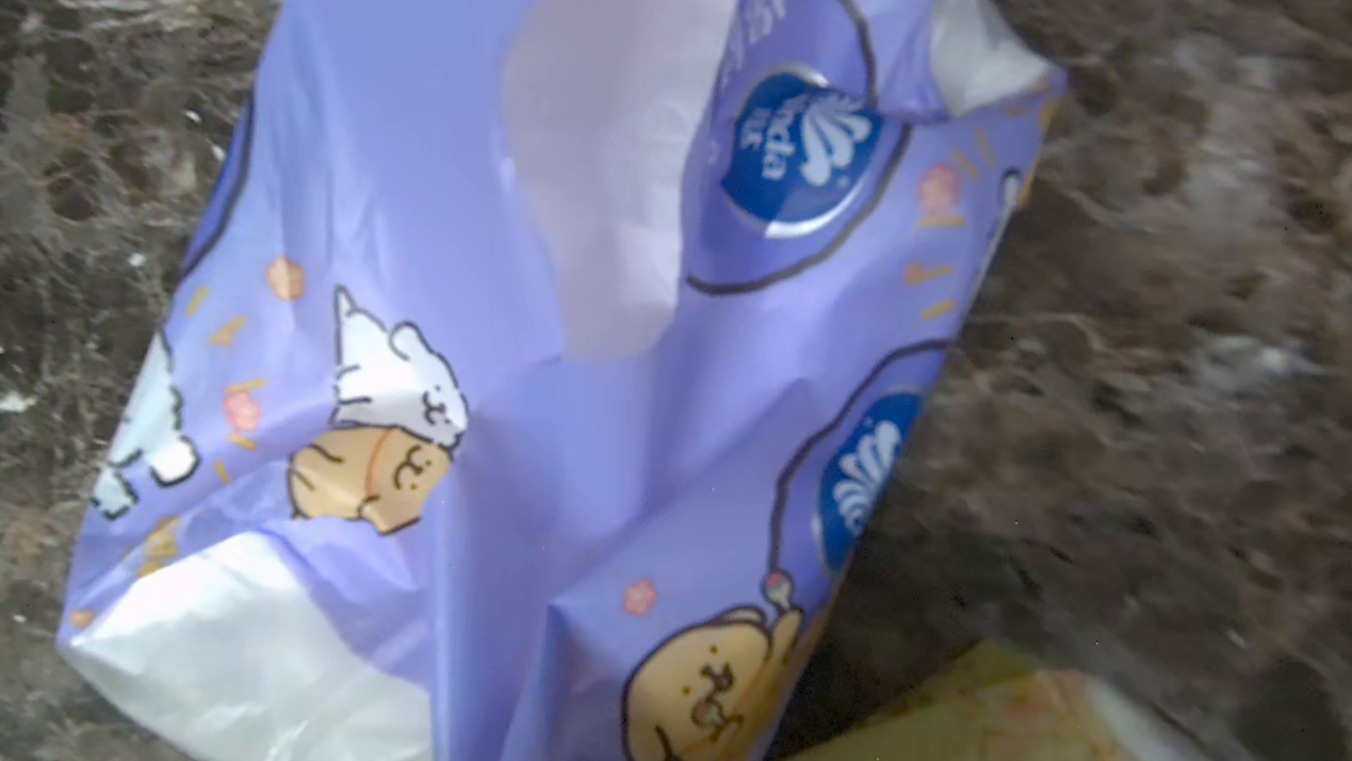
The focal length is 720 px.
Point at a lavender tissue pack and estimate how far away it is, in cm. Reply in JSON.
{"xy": [572, 460], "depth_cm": 8.8}
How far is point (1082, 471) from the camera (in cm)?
12.7
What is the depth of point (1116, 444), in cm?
12.6
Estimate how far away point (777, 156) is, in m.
0.090
